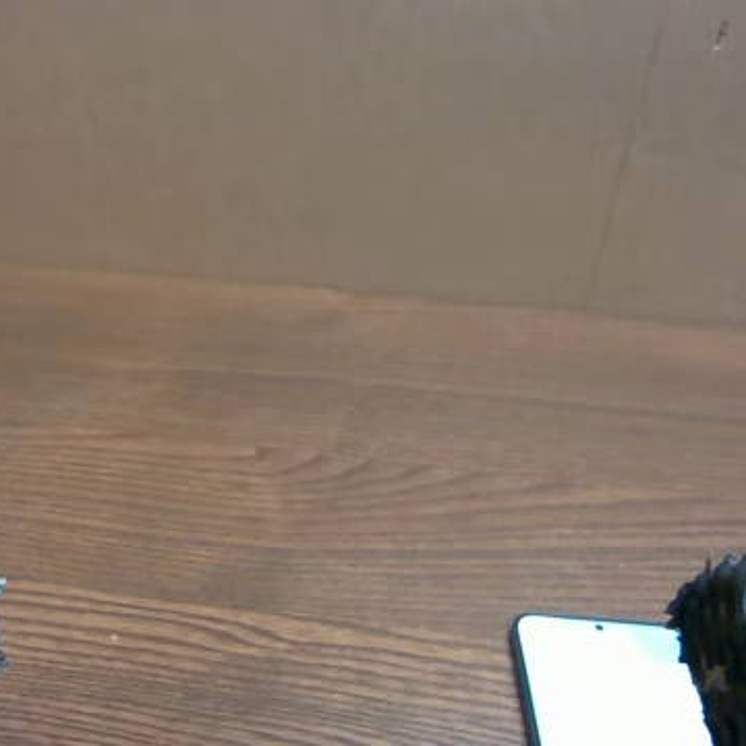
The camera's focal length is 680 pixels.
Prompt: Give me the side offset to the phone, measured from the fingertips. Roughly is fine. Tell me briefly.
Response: Approximately 0.12 m right.

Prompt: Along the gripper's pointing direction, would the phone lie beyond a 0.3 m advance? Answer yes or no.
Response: no

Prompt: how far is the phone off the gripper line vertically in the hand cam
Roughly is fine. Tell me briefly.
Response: Around 0.16 m down, I think.

